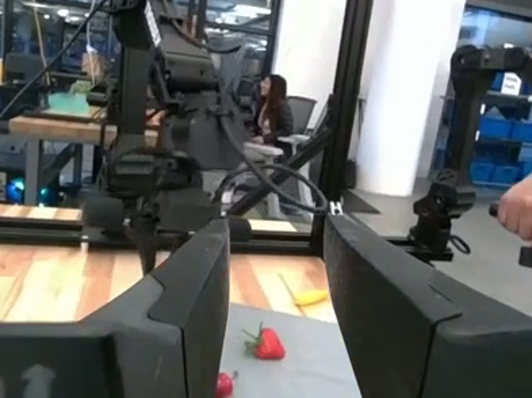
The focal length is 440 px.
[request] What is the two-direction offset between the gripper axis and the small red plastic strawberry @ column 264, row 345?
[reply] right 0.022 metres, down 0.306 metres
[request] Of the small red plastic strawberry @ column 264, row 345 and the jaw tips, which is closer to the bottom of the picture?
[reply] the small red plastic strawberry @ column 264, row 345
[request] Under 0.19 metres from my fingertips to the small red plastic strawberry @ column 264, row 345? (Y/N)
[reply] N
